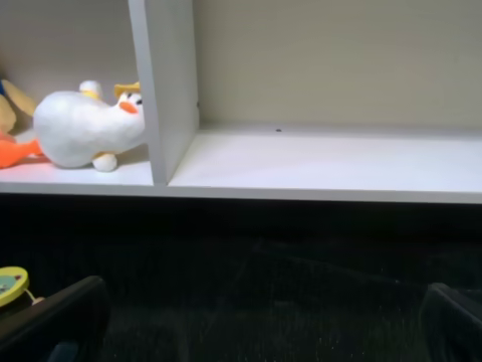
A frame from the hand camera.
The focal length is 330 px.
### Splitting the photo into two halves along a vertical line through the gripper, is the plush duck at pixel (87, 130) missing from the left or right part?
right

### Suppose the plush duck were carried across to the other side of the gripper. Would the gripper then be to the right of it, as the camera sees it?
no

